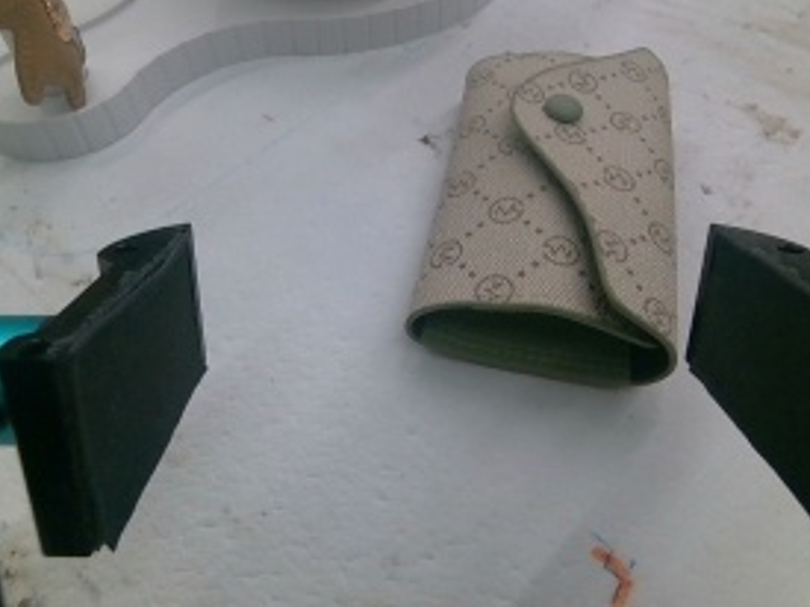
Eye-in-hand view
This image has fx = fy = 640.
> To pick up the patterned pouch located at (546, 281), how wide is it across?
It's about 0.058 m across.
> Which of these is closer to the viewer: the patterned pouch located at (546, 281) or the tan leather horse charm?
The patterned pouch is nearer.
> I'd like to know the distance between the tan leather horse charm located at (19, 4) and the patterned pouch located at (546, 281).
Around 0.161 m.
